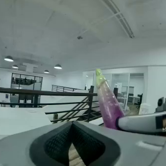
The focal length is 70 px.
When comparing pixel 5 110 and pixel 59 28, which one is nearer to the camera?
pixel 5 110

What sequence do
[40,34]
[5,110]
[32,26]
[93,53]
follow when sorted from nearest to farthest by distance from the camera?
1. [5,110]
2. [32,26]
3. [40,34]
4. [93,53]

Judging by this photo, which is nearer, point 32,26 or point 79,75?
point 32,26

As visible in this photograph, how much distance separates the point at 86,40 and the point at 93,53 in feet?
3.11

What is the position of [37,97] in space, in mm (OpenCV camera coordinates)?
(-788, 258, 1138)

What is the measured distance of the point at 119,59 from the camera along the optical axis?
3612 millimetres

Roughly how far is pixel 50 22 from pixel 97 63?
3335 millimetres

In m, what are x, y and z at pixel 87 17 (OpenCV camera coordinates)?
(0.252, -2.601, 2.447)

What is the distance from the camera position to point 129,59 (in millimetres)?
3250

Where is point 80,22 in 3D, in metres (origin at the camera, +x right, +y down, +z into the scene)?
(-0.055, -2.565, 2.707)

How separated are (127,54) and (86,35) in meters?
2.24

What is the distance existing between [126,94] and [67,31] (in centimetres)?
538.7

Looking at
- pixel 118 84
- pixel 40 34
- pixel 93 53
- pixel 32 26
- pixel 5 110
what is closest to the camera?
pixel 5 110

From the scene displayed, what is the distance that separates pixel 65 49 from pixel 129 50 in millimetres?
3879

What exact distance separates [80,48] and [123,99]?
15.199 ft

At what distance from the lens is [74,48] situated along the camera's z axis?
4.81 metres

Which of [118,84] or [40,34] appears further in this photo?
[118,84]

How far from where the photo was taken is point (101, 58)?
4.32 metres

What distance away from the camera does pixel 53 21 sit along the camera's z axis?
8.427ft

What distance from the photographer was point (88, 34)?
3554 mm

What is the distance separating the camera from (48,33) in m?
3.25

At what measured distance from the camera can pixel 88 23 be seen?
2797 mm
